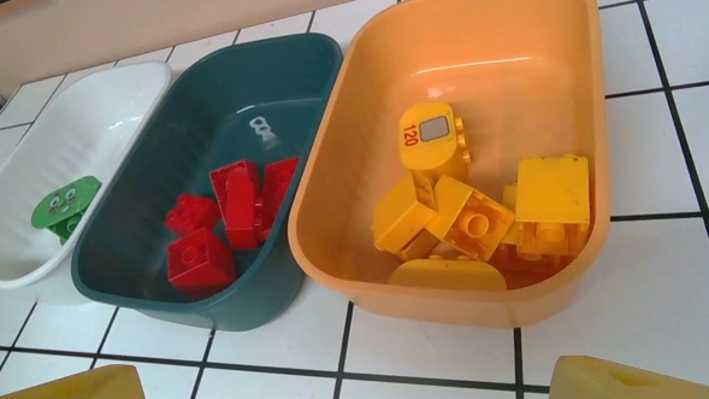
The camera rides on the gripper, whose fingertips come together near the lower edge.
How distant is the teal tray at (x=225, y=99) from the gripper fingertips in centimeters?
39.2 cm from the fingertips.
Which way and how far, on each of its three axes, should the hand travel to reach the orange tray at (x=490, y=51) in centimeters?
Looks like 12.0 cm right, 2.0 cm up and 31.9 cm forward.
